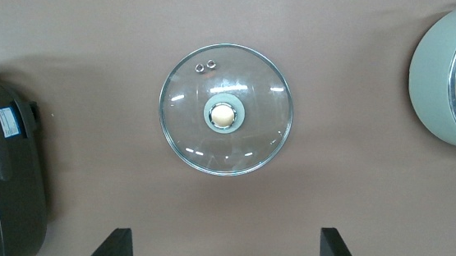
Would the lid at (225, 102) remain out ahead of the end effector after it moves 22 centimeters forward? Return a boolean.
True
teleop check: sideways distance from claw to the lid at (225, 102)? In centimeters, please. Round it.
3 left
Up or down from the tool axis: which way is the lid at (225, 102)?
up
